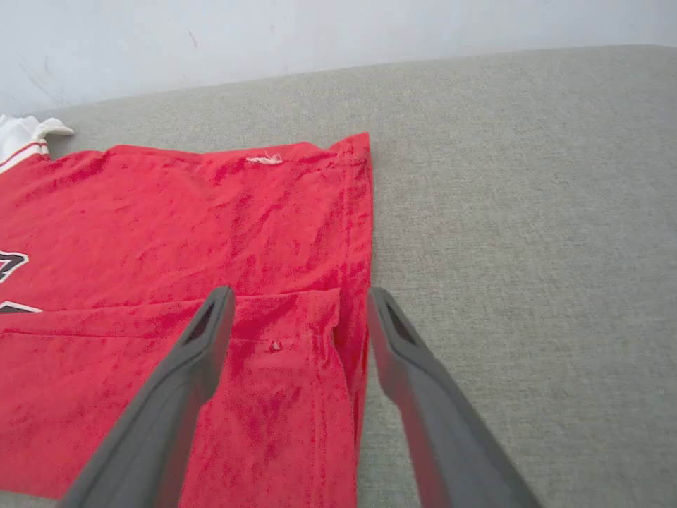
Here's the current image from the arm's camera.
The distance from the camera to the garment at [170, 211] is 0.230 m.
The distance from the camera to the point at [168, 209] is 0.231 m.
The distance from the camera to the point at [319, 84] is 0.328 m.
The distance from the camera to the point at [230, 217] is 0.221 m.
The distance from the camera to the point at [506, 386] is 0.165 m.
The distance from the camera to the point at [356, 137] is 0.253 m.
